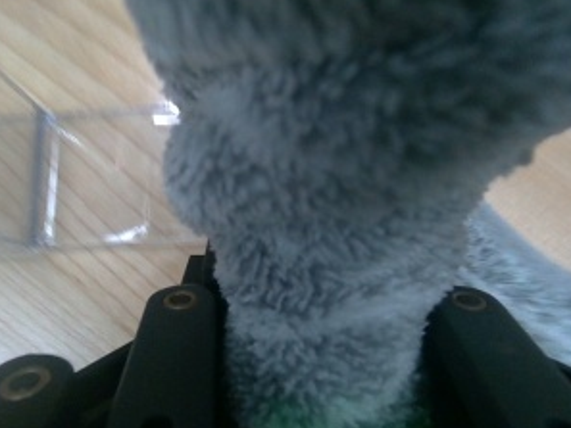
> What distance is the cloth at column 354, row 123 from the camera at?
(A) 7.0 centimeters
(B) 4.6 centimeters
(B)
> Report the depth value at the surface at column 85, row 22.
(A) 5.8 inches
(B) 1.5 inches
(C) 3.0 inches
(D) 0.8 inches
(A)
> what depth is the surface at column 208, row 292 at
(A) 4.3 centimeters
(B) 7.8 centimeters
(B)
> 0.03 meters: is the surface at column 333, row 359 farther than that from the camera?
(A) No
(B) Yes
(B)
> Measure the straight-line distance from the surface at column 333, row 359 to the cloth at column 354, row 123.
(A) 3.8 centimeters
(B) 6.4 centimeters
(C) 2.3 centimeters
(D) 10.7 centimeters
(A)
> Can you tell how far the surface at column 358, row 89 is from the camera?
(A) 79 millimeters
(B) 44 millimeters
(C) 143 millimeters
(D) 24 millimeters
(B)
